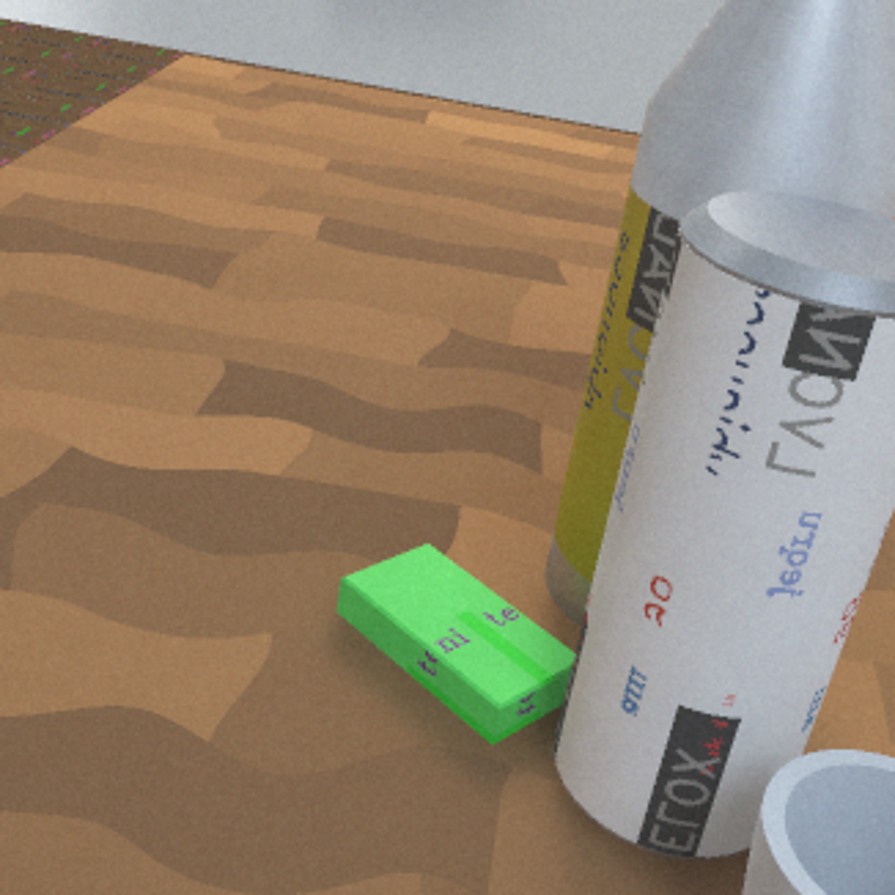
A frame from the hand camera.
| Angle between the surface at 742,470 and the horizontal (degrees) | 90 |
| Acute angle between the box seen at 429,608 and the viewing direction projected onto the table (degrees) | 47 |
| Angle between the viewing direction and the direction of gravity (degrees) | 61 |
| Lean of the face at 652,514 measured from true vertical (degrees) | 0 |
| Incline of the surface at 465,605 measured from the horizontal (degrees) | 0 |
